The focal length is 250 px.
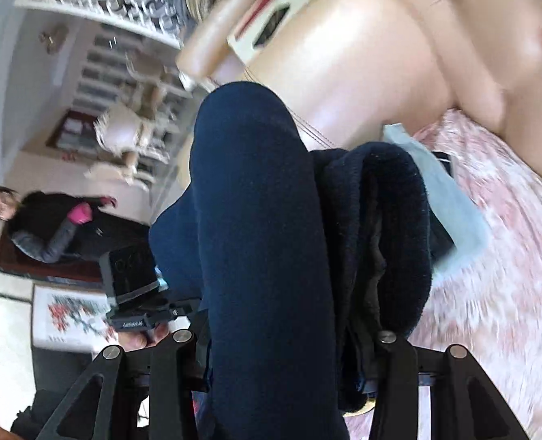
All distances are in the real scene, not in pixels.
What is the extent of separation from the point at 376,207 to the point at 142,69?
330.7 centimetres

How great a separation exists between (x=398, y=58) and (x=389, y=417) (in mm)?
395

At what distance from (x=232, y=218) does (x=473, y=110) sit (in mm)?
435

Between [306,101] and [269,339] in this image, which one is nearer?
[269,339]

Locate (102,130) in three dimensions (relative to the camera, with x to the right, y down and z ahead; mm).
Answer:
(-1948, -1031, 2263)

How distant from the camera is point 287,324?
0.066 m

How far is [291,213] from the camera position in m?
0.077

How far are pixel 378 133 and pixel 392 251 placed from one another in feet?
1.031

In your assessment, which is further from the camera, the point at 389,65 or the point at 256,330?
the point at 389,65

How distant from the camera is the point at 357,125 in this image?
345 mm

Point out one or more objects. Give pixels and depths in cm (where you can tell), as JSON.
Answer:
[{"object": "pale blue cloth", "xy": [449, 195], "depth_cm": 25.5}, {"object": "person", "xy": [40, 223]}, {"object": "pink floral bedspread", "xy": [510, 288]}]

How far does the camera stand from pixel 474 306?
247 millimetres

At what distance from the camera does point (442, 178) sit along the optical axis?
0.872 ft

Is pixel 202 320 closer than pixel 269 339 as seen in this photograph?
No

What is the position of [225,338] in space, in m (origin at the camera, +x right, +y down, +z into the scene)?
(-0.014, 0.035, 0.068)

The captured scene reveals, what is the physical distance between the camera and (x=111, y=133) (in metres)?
2.356

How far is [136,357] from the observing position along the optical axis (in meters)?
0.067

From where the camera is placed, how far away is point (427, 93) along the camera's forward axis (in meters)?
0.305
